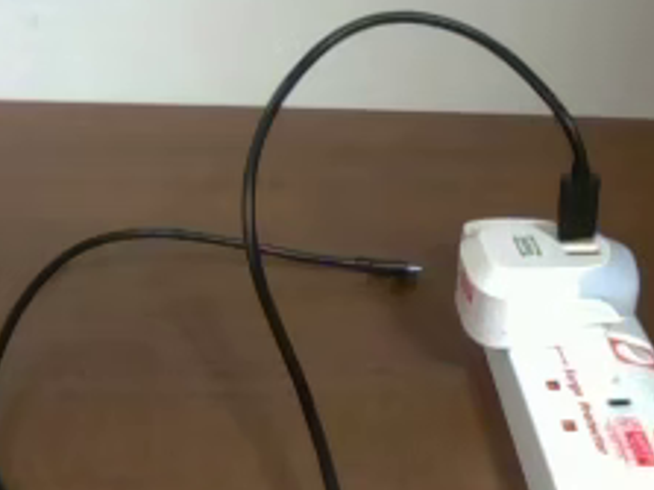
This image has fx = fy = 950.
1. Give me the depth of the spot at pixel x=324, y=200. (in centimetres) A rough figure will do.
about 52 centimeters
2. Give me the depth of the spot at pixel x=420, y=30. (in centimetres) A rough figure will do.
about 61 centimeters
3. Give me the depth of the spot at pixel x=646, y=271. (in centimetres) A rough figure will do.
about 47 centimeters
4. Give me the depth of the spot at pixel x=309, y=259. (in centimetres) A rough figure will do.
about 47 centimeters
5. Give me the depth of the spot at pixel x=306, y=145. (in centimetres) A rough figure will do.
about 58 centimeters
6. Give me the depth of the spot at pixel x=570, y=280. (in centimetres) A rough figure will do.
about 36 centimeters
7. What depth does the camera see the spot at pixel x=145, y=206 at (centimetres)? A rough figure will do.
about 50 centimeters
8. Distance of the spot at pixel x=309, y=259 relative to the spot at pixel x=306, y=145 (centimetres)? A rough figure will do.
about 13 centimeters
